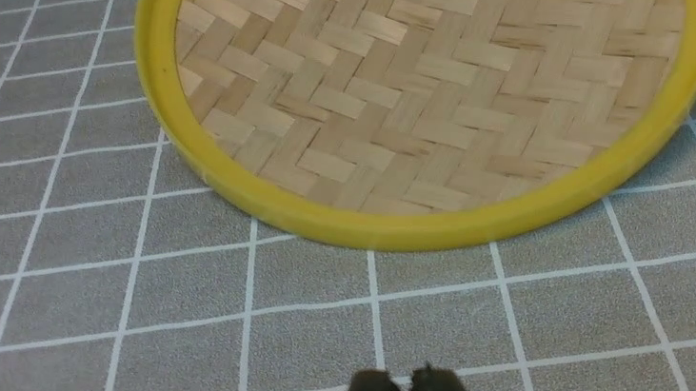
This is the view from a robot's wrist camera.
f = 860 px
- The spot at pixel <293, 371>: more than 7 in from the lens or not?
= yes
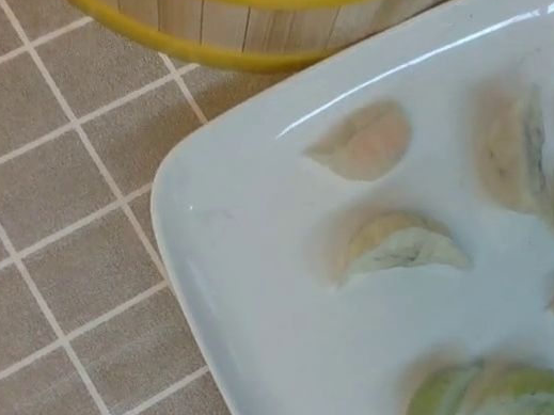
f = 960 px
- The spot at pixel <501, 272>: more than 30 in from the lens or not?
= no
